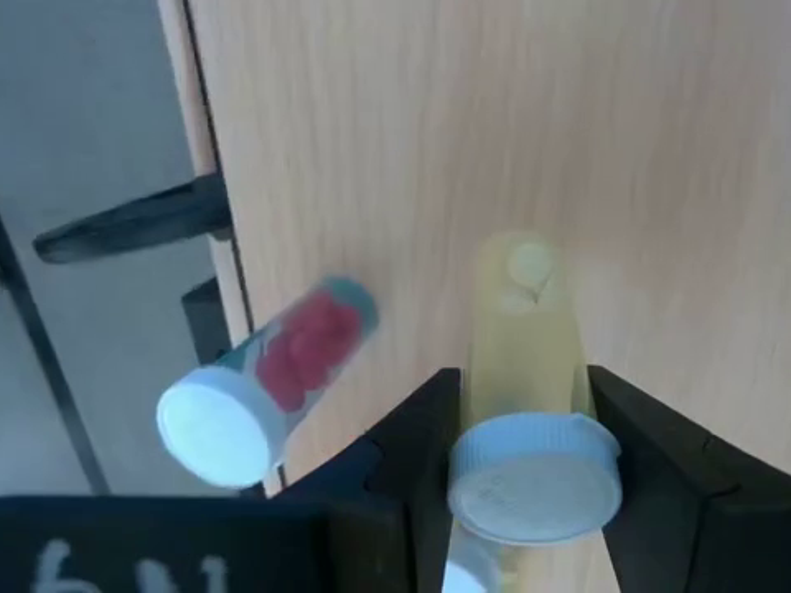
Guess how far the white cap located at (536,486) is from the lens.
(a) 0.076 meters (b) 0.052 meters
a
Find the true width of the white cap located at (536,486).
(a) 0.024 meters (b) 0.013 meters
a
